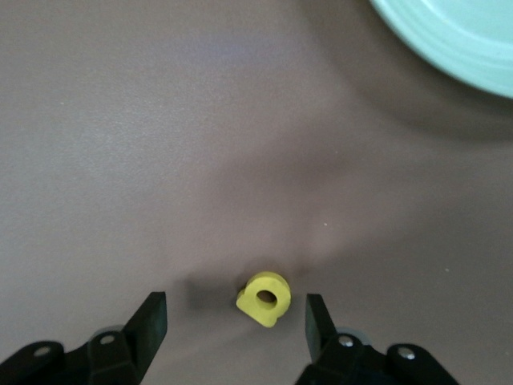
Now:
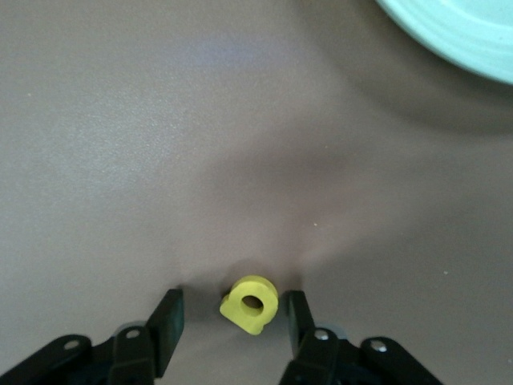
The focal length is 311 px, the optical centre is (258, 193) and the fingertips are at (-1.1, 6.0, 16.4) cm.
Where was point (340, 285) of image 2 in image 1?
[348, 281]
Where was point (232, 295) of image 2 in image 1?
[247, 290]
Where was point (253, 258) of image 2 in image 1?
[267, 256]
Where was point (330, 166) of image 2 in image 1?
[340, 170]
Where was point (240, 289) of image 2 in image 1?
[255, 285]
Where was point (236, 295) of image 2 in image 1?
[252, 290]
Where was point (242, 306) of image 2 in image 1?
[257, 300]
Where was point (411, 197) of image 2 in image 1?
[415, 199]
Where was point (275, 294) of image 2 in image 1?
[287, 289]
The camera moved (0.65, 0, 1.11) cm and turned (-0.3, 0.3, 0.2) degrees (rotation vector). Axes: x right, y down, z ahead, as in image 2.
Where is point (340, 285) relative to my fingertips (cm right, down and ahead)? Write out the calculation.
Match in image 1: (348, 281)
Lens distortion: small
With the camera's turn undone = (348, 281) rotated by (0.3, -0.3, -0.2) degrees = (346, 279)
Parallax in x = 346 - 340 = 6 px, too small to triangulate
Depth by eye: about 15.4 cm
Right of the camera = (x - centre x) * depth / focal length = (340 - 258) * 15.4 / 311 = 4.1 cm
Down from the camera = (y - centre y) * depth / focal length = (285 - 193) * 15.4 / 311 = 4.6 cm
From the fingertips = (right, down, depth) - fingertips = (4.1, 4.6, 15.4) - (-1.1, 6.0, 16.4) = (5.2, -1.4, -1.0) cm
If I closed now, would that point be between the fingertips? no
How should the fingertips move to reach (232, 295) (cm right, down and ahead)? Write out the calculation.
Match in image 1: (247, 290)
Lens distortion: small
With the camera's turn undone = (247, 290) rotated by (0.3, -0.3, -0.2) degrees = (246, 288)
Parallax in x = 246 - 232 = 14 px
Pixels from centre = 246 - 258 = -12 px
Depth = (focal length * move right - pixels from centre * move ahead) / parallax = (311 * 0.65 - (-12) * 1.11) / 14 = (202.15 - (-13.32)) / 14 = 215.47 / 14 = 15.4 cm
Right of the camera = (x - centre x) * depth / focal length = (232 - 258) * 15.4 / 311 = -1.3 cm
Down from the camera = (y - centre y) * depth / focal length = (295 - 193) * 15.4 / 311 = 5.1 cm
From the fingertips = (right, down, depth) - fingertips = (-1.3, 5.1, 15.4) - (-1.1, 6.0, 16.4) = (-0.2, -0.9, -1.0) cm
If I closed now, would that point be between the fingertips? maybe
